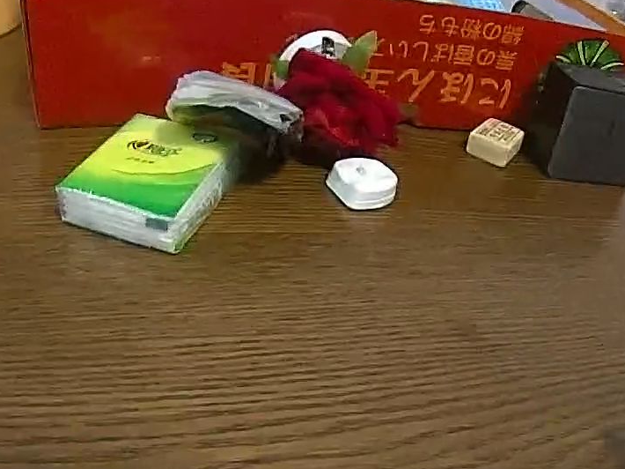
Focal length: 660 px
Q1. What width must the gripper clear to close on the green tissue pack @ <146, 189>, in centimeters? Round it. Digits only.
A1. 5

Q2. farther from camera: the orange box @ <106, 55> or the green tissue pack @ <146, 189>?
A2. orange box

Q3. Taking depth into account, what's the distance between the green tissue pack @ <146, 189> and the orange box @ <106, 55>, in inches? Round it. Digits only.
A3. 3

